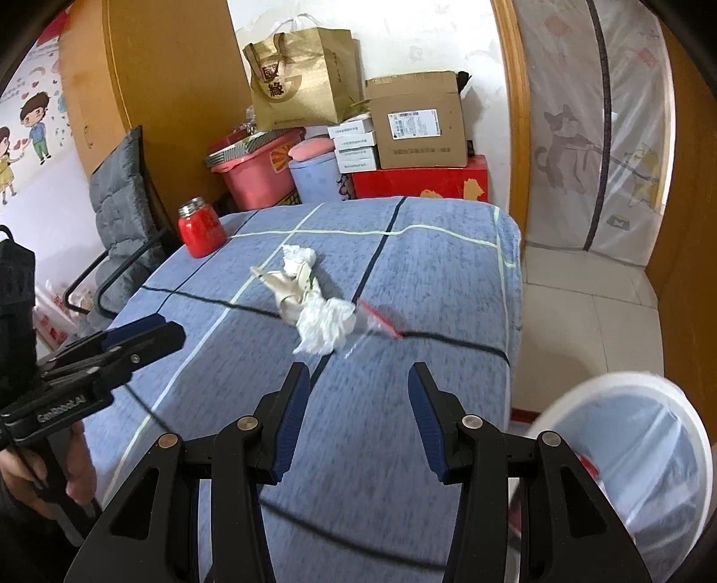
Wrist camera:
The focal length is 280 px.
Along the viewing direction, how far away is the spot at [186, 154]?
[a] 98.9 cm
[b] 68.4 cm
b
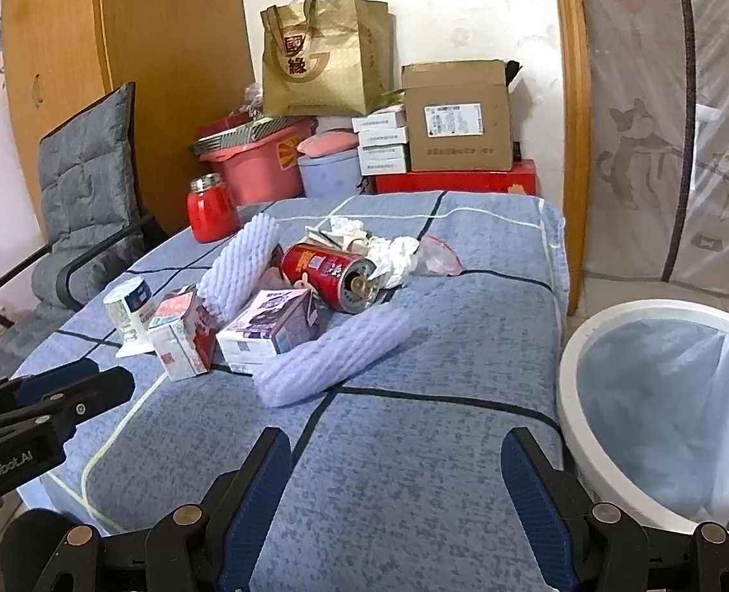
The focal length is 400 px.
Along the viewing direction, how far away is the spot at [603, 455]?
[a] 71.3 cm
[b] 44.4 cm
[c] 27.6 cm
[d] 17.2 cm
d
